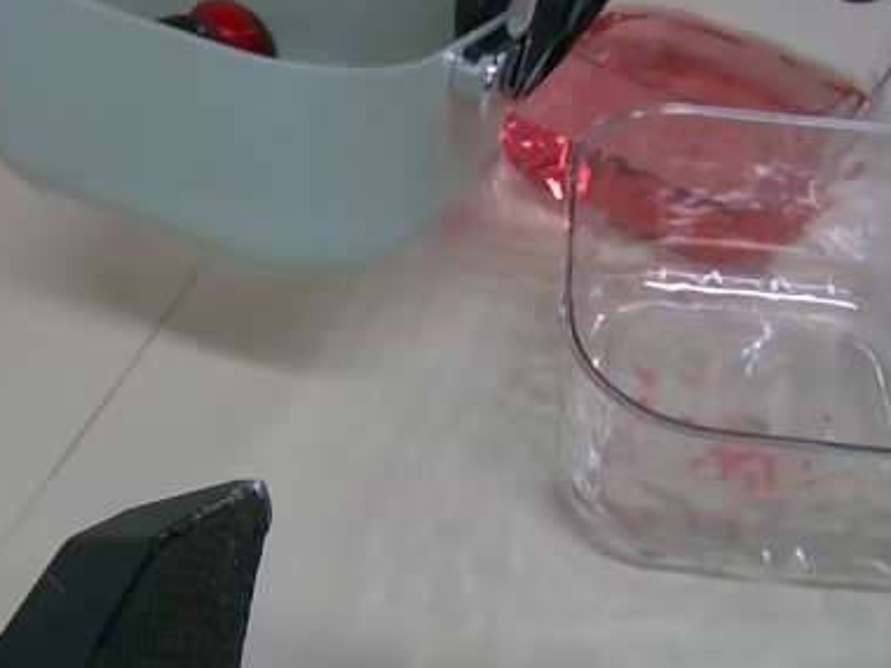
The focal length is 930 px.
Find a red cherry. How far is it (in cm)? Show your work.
Pixel: (228, 19)
Edges: (199, 2), (275, 52)
Size in the image = √((275 - 199)² + (52 - 2)²) = 91 px
Actual size ≈ 3.0 cm
Distance = focal length · actual size / size in the image = 930 · 3.0 / 91 = 30.7 cm
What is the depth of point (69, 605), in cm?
6.6
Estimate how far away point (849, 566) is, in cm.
28.7
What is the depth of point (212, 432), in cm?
31.2
